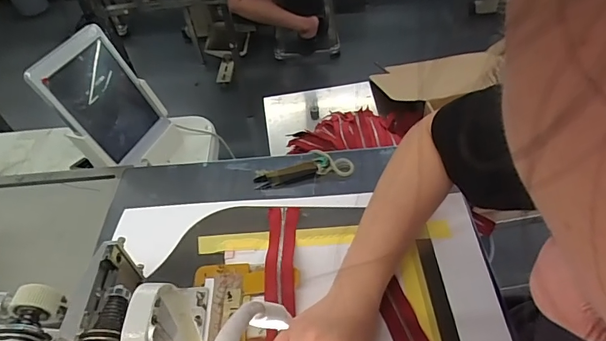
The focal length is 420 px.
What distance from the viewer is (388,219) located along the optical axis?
439 mm

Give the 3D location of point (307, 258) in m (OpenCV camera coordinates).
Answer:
(0.005, 0.100, 0.473)

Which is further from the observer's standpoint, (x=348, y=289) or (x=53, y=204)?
(x=53, y=204)

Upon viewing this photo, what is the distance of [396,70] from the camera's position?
117.3 cm

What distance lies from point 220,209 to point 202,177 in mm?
68

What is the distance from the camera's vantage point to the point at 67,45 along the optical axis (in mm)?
636

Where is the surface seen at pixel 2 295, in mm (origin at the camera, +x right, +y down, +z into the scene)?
(-263, 109, 365)

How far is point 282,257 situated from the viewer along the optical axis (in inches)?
18.56

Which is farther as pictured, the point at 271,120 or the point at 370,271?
the point at 271,120

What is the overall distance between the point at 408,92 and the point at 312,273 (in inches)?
34.62

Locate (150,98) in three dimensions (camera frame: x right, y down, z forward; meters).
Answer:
(-0.274, -0.129, 0.752)

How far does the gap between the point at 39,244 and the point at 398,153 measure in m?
0.477

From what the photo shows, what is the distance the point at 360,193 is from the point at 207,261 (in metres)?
0.205

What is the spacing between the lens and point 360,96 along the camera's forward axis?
43.66 inches

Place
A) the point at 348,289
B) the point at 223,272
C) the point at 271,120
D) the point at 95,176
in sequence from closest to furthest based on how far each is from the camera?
the point at 348,289
the point at 223,272
the point at 95,176
the point at 271,120

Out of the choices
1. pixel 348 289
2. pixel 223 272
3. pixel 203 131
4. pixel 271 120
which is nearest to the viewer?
pixel 348 289

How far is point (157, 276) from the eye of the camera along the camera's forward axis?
48.4cm

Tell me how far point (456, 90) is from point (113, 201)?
102.4cm

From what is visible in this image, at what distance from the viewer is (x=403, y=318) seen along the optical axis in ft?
1.382

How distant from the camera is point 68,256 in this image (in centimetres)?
55.0

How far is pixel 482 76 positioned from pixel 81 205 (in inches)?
44.44

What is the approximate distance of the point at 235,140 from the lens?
1.812 meters

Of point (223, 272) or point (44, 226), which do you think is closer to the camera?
point (223, 272)
